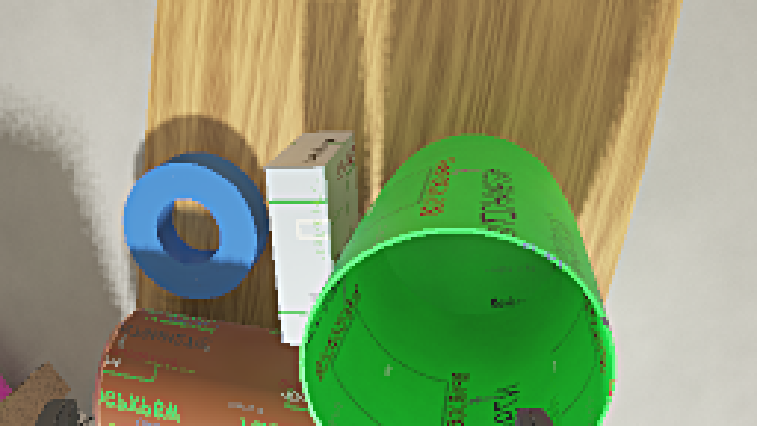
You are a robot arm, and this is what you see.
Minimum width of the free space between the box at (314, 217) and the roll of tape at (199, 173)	2.0 centimeters
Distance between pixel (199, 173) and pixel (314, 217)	7.3 centimeters
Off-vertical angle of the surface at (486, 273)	90°
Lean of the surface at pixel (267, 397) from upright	47°
